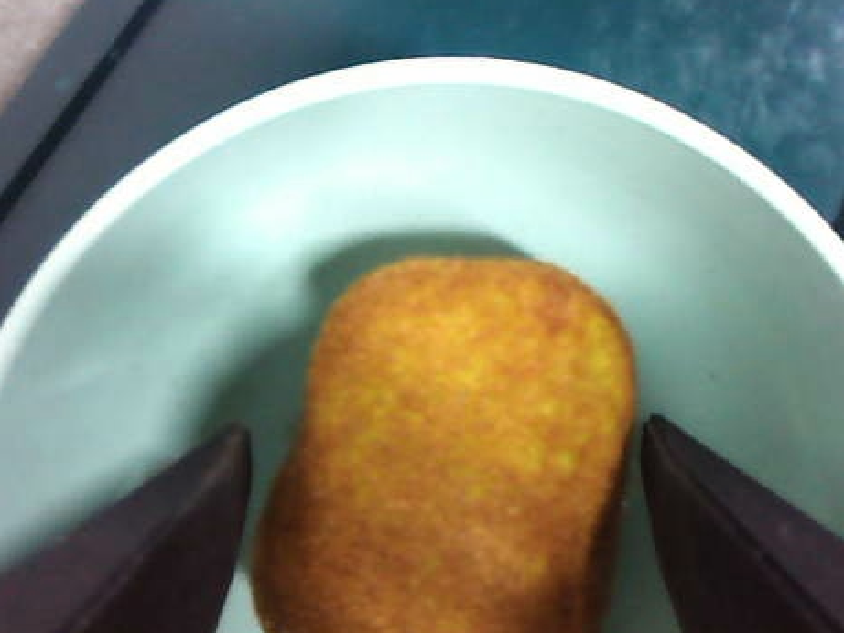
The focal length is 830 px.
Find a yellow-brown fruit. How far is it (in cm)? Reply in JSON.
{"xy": [445, 483], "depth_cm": 11.2}
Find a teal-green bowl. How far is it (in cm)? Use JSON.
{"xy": [766, 280], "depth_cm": 12.0}
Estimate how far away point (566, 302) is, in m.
0.12
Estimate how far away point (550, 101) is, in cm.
11.3
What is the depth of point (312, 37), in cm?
17.0
